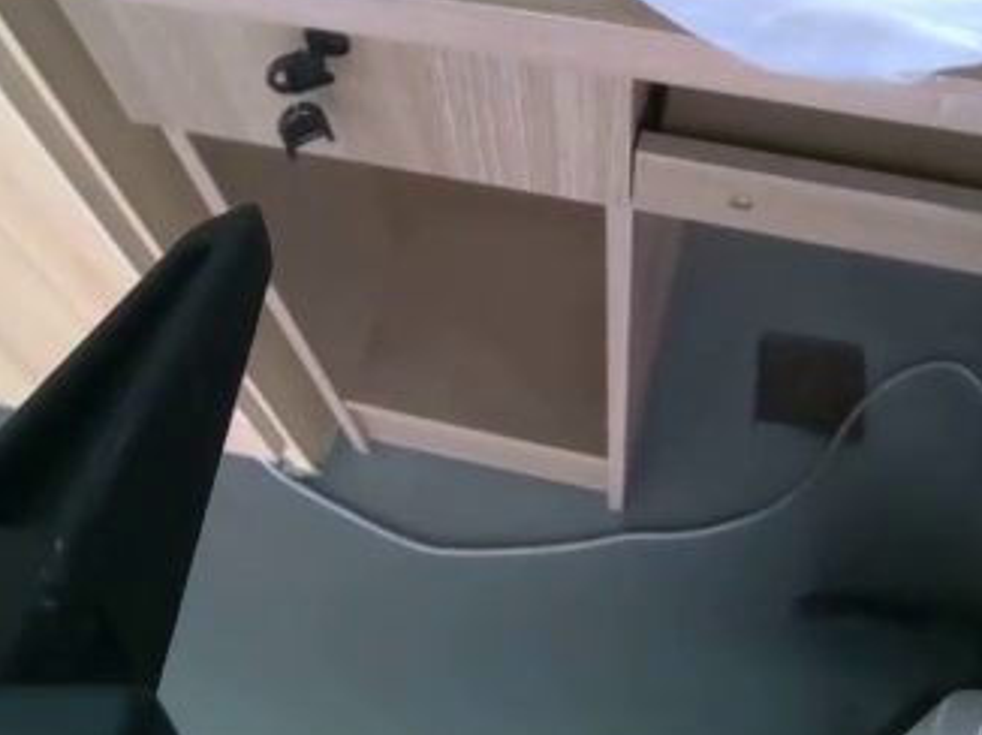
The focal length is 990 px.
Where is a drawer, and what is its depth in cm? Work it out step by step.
Location: (453, 115)
Edges: (91, 53), (629, 142)
Span in pixels = √((629 - 91)² + (142 - 53)²) = 545 px
Real span ≈ 28.9 cm
Depth = focal length × real span / span in pixels = 990 × 28.9 / 545 = 52.5 cm
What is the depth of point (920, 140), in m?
0.458
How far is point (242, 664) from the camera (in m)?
0.971
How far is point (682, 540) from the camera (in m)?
1.010
